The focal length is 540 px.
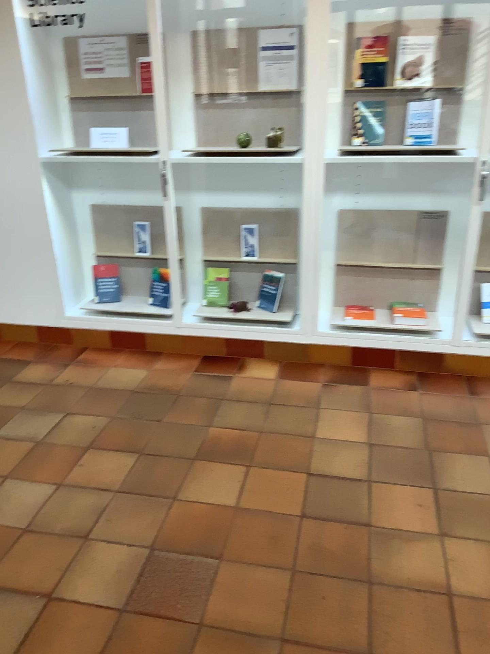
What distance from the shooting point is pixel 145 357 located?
3.26 m

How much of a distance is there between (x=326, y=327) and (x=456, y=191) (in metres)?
1.05

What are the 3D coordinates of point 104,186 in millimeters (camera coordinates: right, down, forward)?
(-877, -838, 3418)

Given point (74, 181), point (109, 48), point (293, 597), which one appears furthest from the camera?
point (74, 181)

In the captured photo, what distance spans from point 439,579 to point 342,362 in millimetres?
1495

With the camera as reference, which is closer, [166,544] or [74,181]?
[166,544]

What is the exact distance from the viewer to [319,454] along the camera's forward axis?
2367 millimetres

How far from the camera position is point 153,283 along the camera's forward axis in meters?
3.27

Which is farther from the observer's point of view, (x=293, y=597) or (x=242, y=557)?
(x=242, y=557)

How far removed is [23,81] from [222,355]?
6.31 feet

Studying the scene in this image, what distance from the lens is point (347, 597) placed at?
1.70m

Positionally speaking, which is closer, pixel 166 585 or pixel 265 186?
pixel 166 585

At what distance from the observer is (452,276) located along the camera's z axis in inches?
122

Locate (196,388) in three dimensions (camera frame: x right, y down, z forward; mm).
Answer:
(-256, 369, 2928)

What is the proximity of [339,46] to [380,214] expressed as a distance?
926 mm

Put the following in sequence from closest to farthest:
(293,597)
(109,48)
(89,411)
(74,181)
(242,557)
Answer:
(293,597) → (242,557) → (89,411) → (109,48) → (74,181)

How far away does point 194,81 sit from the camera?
3.04 metres

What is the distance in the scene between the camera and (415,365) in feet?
10.1

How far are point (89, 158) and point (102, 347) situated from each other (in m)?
1.14

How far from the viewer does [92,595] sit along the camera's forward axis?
1.72 m

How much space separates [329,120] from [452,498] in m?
2.02

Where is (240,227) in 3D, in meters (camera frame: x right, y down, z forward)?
(-0.02, -0.57, 3.34)

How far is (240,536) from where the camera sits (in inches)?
76.3
